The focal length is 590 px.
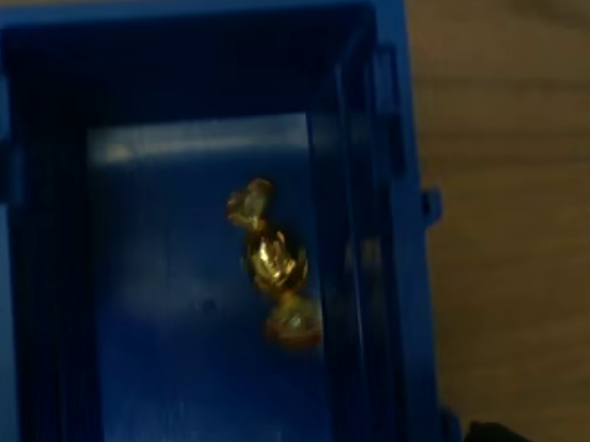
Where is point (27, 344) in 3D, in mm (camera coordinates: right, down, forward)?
(-63, 29, 131)

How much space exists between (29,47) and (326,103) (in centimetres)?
9.0

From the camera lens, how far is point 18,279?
127mm

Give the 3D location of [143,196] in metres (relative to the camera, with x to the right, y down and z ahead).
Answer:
(-0.055, -0.009, 0.209)

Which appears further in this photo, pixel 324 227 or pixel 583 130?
pixel 583 130

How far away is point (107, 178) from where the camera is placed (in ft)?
0.679

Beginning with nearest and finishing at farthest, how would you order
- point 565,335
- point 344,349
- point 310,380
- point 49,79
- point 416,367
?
point 416,367 < point 49,79 < point 344,349 < point 310,380 < point 565,335

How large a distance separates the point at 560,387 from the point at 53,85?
20.6cm

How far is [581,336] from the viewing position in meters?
0.233

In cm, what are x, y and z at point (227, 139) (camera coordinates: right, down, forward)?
(-2.5, -3.0, 21.5)

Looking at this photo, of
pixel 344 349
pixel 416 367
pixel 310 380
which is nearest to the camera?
pixel 416 367

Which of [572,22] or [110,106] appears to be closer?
[110,106]

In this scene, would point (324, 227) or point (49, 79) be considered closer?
point (49, 79)

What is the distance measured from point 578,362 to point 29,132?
8.15 inches

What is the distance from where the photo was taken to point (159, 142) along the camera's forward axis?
0.693 feet

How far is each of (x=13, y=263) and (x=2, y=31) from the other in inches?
2.15

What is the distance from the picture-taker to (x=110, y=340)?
20.1 cm

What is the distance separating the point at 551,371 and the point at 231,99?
15.4 centimetres

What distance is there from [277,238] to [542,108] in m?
0.116

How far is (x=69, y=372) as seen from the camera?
0.538 ft

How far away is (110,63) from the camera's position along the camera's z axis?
15.7 centimetres

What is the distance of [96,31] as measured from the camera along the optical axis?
139mm

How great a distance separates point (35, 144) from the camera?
0.484ft
